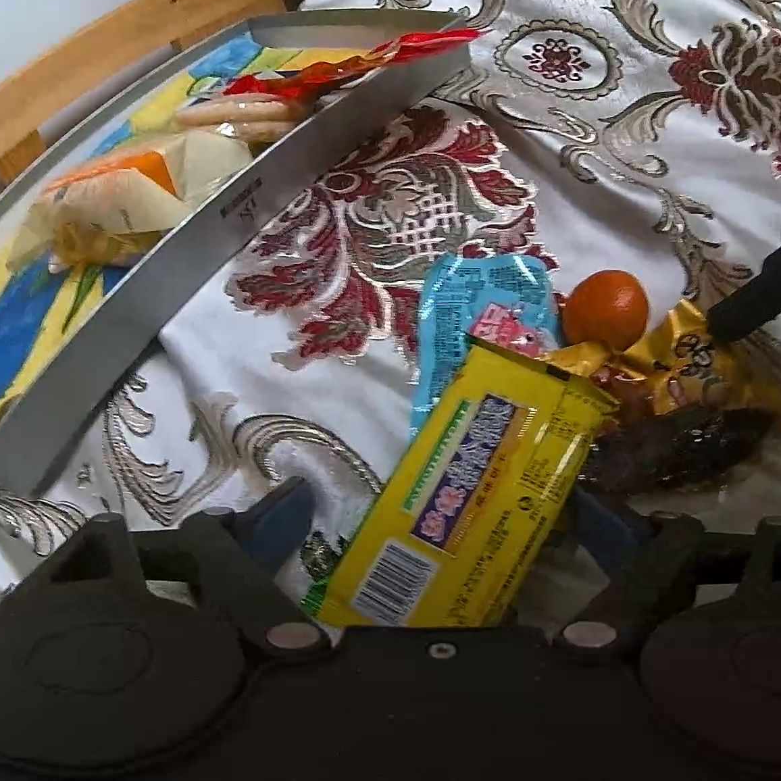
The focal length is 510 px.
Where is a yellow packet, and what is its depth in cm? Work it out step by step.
Pixel: (457, 526)
Opposite edges: (396, 468), (540, 547)
Apparent span = √((540 − 396)² + (547 − 468)²) = 164 px
Physical span ≈ 4.9 cm
Distance = focal length × physical span / apparent span = 510 × 4.9 / 164 = 15.2 cm
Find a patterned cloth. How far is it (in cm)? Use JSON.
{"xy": [634, 111], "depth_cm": 25.1}
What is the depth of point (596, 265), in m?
0.213
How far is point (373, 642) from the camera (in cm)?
5.7
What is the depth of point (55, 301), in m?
0.218
